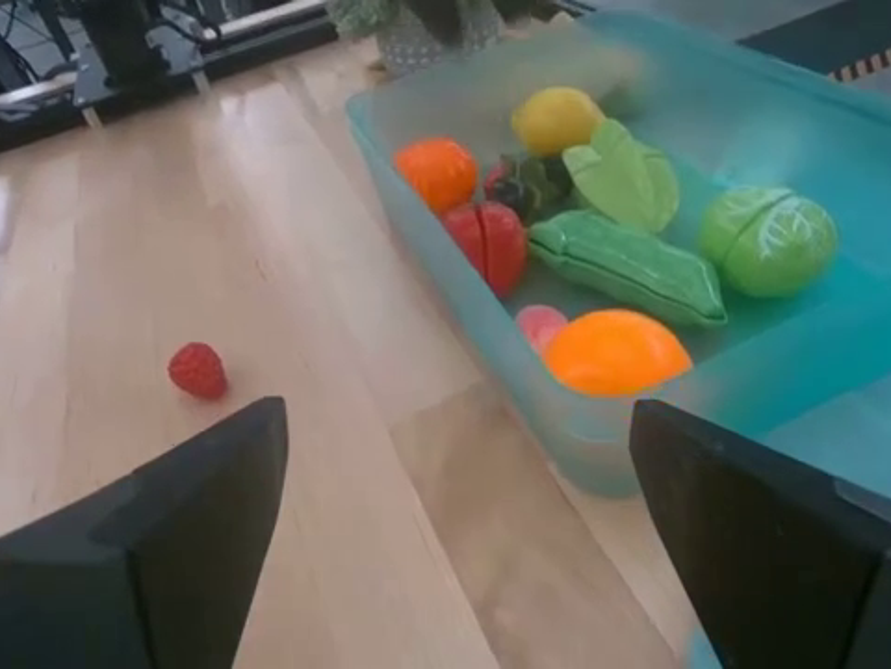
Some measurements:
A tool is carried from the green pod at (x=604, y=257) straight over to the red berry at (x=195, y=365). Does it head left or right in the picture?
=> left
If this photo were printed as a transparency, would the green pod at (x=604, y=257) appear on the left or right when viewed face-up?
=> right
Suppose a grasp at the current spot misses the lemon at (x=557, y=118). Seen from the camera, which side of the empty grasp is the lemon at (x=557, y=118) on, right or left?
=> right
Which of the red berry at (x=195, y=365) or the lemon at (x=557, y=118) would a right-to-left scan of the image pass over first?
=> the lemon
